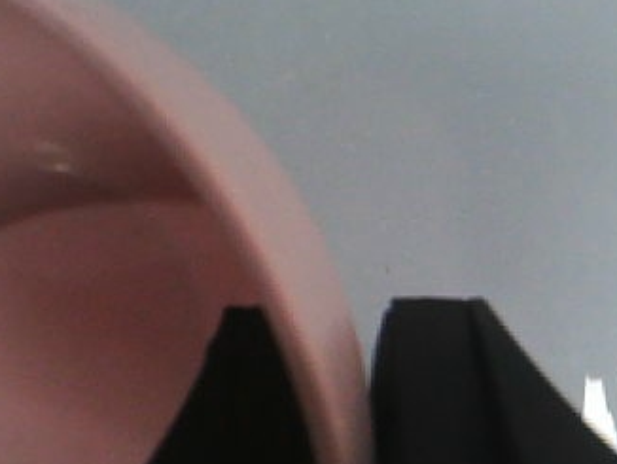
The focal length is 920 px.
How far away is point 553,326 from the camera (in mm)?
224

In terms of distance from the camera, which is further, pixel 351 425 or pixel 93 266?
pixel 93 266

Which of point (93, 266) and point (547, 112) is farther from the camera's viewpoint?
point (547, 112)

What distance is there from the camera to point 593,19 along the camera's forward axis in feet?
0.705

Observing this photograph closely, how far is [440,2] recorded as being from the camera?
8.71 inches

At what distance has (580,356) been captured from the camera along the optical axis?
0.734ft

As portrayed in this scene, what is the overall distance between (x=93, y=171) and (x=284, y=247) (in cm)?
3.8

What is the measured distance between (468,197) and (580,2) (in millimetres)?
54

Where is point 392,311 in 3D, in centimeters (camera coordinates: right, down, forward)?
(1.1, 1.0, 11.7)

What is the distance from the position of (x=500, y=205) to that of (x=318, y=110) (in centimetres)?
5.0

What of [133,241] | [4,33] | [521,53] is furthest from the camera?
[521,53]

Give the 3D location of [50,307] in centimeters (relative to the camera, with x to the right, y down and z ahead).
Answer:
(-4.4, 1.3, 16.5)

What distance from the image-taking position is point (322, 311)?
166mm

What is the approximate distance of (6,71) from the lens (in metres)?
0.145

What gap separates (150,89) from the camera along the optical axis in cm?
18.5

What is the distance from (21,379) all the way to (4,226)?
0.087ft

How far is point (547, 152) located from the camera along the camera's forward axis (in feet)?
0.722

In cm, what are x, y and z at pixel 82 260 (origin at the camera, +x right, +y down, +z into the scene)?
(-3.9, 0.5, 16.5)

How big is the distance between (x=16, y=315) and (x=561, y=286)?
12.5cm

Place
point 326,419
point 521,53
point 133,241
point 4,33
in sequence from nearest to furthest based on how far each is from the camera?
point 326,419
point 4,33
point 133,241
point 521,53

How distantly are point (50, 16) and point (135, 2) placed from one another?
0.058 meters

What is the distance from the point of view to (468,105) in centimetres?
22.3

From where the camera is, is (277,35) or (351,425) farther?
(277,35)
